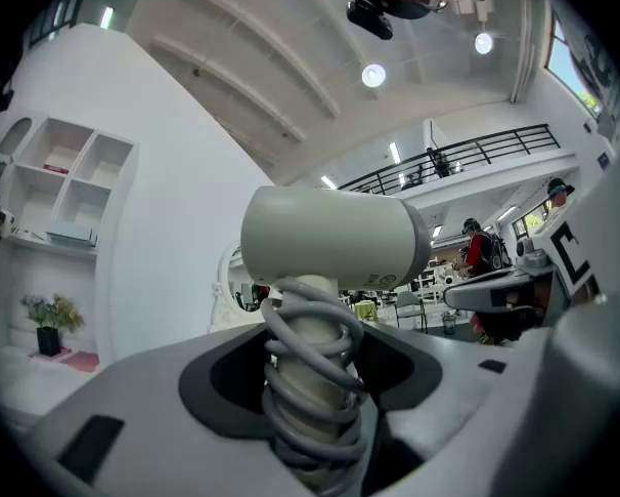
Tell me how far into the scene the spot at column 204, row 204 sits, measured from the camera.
approximately 95.5 centimetres
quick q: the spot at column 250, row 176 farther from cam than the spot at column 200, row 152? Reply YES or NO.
YES
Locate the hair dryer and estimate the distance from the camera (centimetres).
column 328, row 238, 9.8 centimetres
